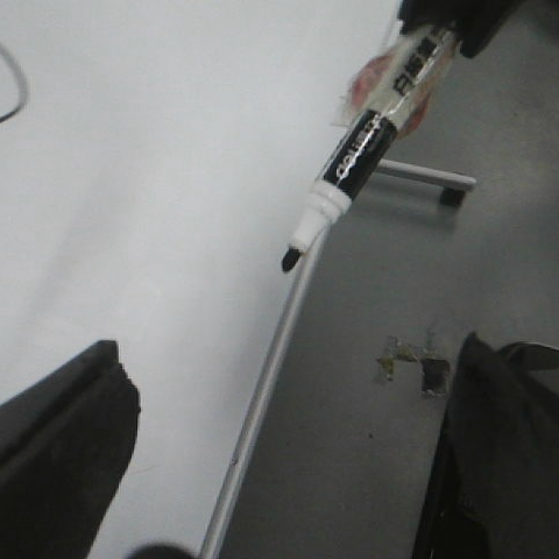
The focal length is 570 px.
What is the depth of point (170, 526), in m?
0.38
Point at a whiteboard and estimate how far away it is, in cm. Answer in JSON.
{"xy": [126, 212], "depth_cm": 35.6}
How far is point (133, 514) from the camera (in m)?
0.36
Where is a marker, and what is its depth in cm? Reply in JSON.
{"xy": [424, 52], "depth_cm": 19.0}
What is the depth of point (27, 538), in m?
0.07
